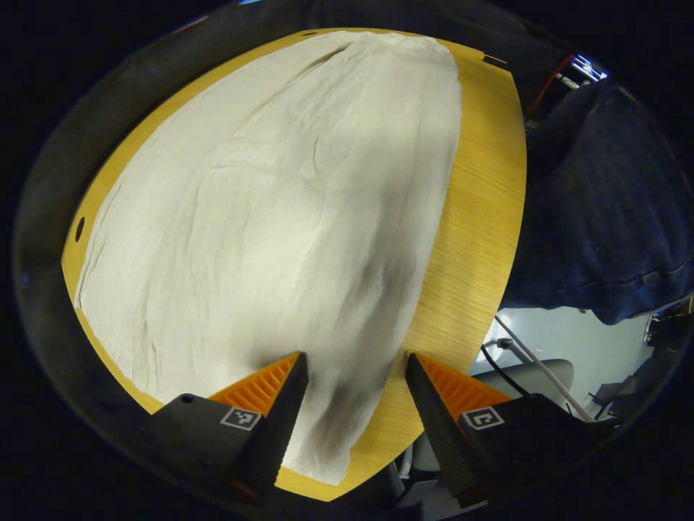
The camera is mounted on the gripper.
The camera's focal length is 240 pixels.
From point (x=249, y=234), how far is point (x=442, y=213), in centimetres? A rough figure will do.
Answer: Looks like 12 centimetres.
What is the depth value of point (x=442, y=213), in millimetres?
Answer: That's 124 millimetres.
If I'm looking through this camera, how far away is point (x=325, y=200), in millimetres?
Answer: Roughly 130 millimetres.
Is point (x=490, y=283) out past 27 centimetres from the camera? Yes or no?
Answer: no
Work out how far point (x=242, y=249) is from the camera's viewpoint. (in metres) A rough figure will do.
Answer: The camera is 0.13 metres from point (x=242, y=249).
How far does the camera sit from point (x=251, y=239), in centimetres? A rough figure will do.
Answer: Depth: 13 centimetres.
